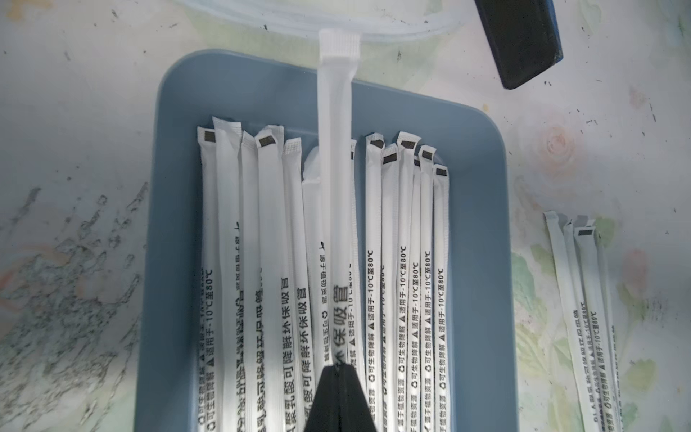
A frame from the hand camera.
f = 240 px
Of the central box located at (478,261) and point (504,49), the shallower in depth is the central box located at (478,261).
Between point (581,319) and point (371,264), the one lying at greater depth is point (581,319).
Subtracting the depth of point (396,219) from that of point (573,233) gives 6.4 centimeters.
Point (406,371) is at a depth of 15.6 centimeters.
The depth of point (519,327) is 19.8 centimeters.
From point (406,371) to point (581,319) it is 18.7 centimeters.
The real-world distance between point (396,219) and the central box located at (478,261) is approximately 5.9 centimeters.
